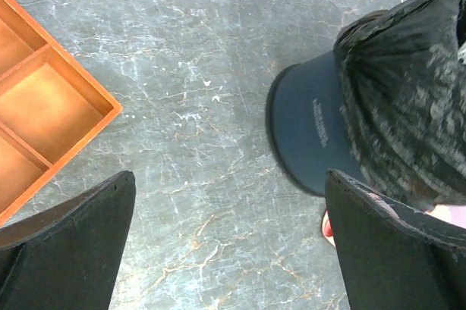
<question>Do you need to move left to be aligned with the trash bag at (427, 133)?
1. Yes 2. No</question>
<answer>2</answer>
<question>In the approach direction, what's the distance between the fingertips and the trash bag at (427, 133)?
1. 7.5 centimeters 2. 4.9 centimeters 3. 3.2 centimeters 4. 11.5 centimeters</question>
<answer>4</answer>
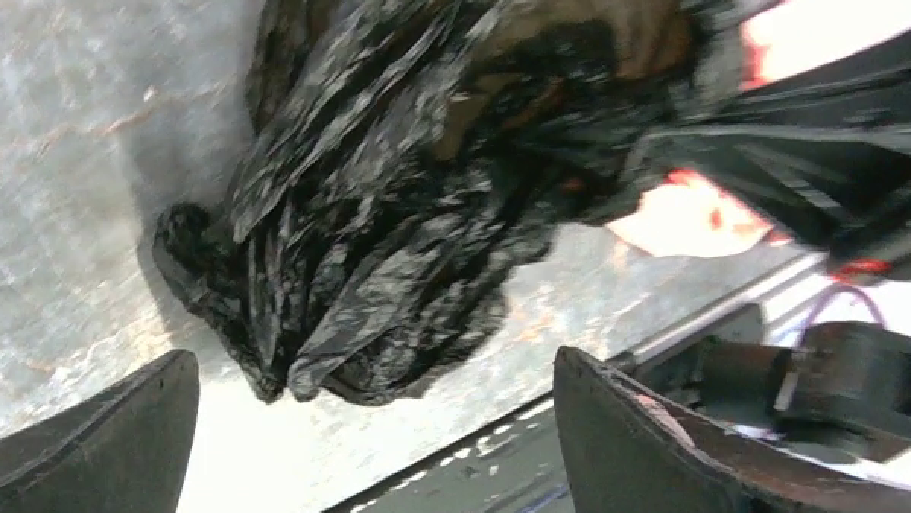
<question>Do you need to move left to be aligned with the trash bag at (485, 43)?
1. Yes 2. No</question>
<answer>2</answer>
<question>In the approach direction, what's the distance between the fingertips and the trash bag at (485, 43)?
1. 6.6 centimeters 2. 12.6 centimeters 3. 24.3 centimeters 4. 3.4 centimeters</question>
<answer>2</answer>
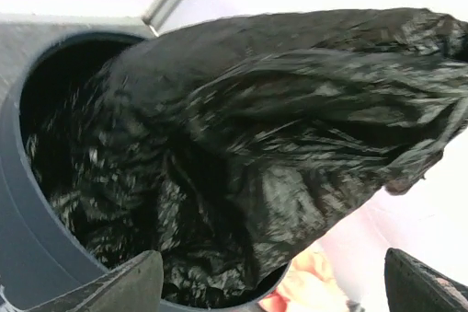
<question>Do you need to move left to be aligned with the trash bag at (249, 121)?
1. No 2. Yes</question>
<answer>2</answer>
<question>In the approach direction, what's the distance between the fingertips and the trash bin at (1, 260)?
1. 14.4 centimeters 2. 6.2 centimeters 3. 9.4 centimeters 4. 4.0 centimeters</question>
<answer>4</answer>
